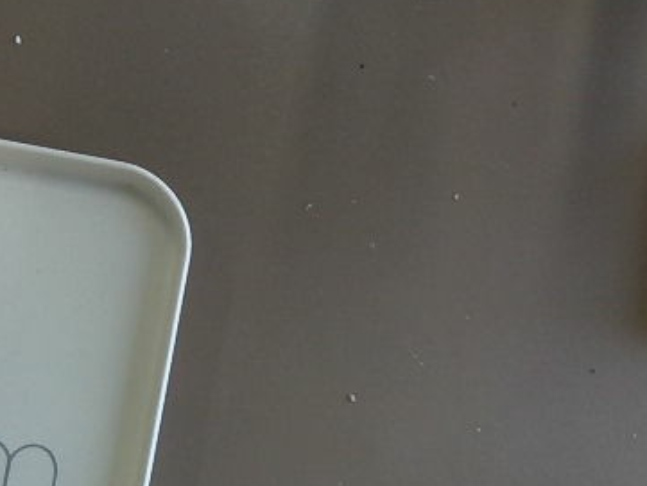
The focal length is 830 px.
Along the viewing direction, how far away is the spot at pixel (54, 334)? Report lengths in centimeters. 34.0 cm
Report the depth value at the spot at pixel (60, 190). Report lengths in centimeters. 34.7 cm
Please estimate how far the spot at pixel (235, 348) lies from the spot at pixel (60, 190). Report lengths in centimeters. 10.1 cm
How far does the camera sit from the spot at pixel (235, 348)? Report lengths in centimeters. 35.2 cm
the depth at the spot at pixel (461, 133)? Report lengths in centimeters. 37.6 cm
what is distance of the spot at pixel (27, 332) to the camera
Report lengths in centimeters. 33.8 cm
